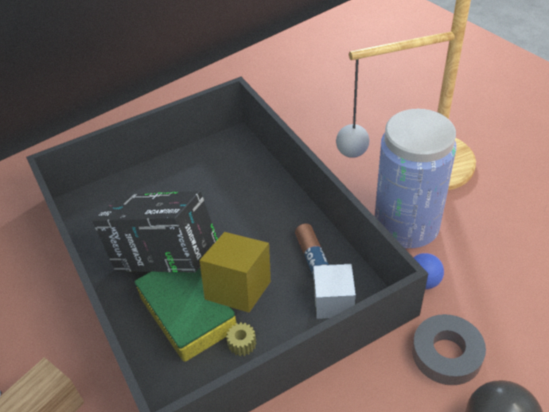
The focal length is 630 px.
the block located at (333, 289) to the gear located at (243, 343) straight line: 108mm
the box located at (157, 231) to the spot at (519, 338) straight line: 392mm
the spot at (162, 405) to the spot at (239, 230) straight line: 234mm
